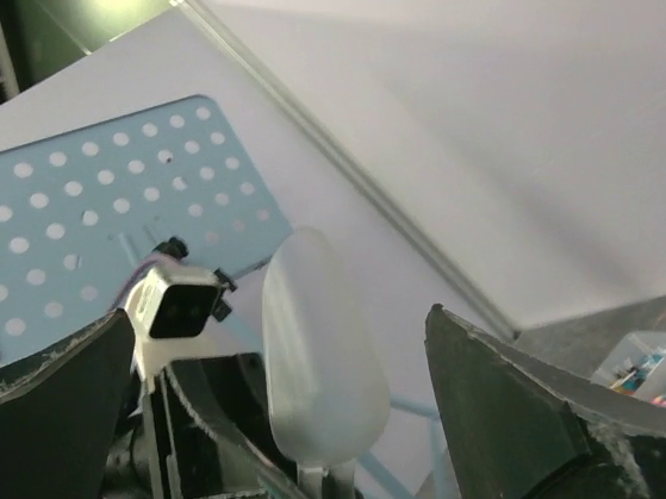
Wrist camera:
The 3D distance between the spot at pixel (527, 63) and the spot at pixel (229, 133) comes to 0.403m.
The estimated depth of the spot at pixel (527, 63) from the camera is 0.689m.
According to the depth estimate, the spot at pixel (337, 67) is 0.900m from the camera.
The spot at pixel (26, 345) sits 0.522m from the camera.
